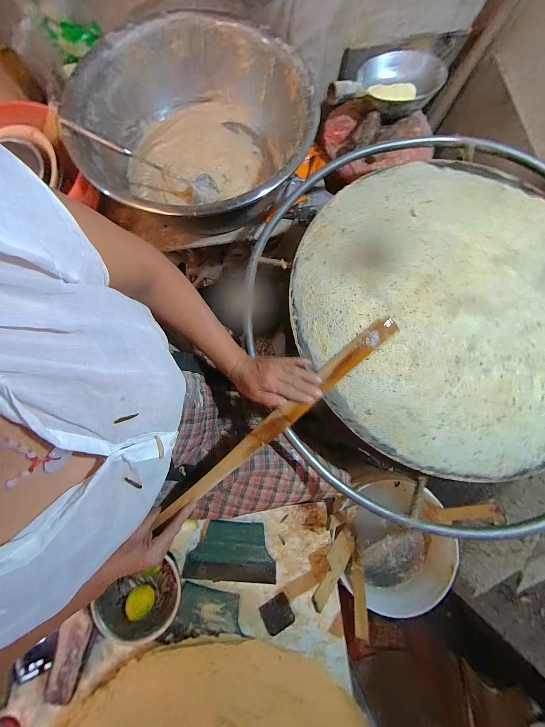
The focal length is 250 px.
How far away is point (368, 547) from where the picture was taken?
0.622 m

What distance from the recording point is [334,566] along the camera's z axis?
0.539 meters

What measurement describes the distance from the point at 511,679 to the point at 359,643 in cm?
72.6

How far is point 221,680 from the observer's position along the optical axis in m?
0.500

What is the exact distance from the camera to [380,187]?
0.515m

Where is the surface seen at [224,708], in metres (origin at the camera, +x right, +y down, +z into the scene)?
(-0.093, 0.678, 0.483)

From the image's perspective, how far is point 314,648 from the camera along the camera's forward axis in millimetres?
527

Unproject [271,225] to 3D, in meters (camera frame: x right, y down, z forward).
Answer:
(-0.002, -0.300, 0.533)

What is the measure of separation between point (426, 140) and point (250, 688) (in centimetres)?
122.6

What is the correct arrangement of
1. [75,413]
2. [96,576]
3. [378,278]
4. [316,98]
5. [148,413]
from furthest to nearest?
[316,98]
[378,278]
[96,576]
[148,413]
[75,413]

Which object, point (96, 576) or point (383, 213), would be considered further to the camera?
point (383, 213)

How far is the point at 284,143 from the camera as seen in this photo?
0.747 metres

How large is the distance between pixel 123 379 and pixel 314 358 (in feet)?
1.033

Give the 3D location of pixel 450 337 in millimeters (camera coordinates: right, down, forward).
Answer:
(332, -48, 459)

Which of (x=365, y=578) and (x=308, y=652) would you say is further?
(x=365, y=578)

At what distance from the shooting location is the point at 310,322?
0.465 meters

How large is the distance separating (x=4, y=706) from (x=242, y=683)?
0.447 metres

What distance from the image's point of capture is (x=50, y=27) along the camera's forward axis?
2.128 feet

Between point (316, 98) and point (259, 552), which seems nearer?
point (259, 552)

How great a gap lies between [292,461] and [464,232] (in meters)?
0.581

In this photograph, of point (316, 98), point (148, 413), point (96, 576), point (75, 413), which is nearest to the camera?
point (75, 413)

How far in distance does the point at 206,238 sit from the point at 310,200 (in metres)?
0.335

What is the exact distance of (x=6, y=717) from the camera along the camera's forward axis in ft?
1.507
